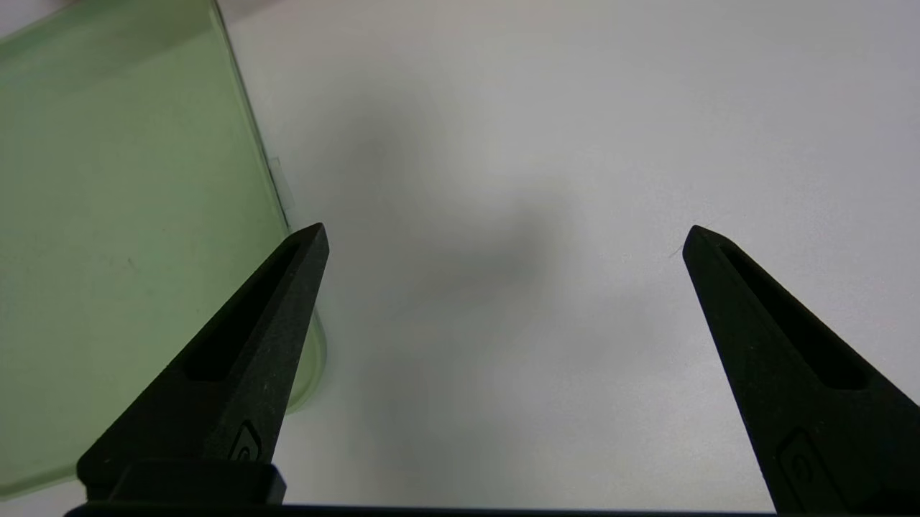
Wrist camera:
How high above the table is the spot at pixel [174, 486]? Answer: Its height is 20.2 centimetres.
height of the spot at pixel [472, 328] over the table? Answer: It's 0.0 centimetres up.
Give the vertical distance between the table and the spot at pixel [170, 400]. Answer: It's 19.1 centimetres up.
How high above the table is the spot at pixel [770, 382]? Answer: Its height is 16.2 centimetres.
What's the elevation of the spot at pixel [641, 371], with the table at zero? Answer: Its height is 0.0 centimetres.
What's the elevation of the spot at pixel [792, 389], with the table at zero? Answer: It's 16.8 centimetres up.
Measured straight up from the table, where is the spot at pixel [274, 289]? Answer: It's 16.5 centimetres up.
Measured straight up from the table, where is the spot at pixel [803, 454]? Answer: Its height is 17.1 centimetres.
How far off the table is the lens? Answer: The camera is at 25.0 centimetres.
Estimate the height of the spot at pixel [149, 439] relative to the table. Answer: It's 19.7 centimetres up.
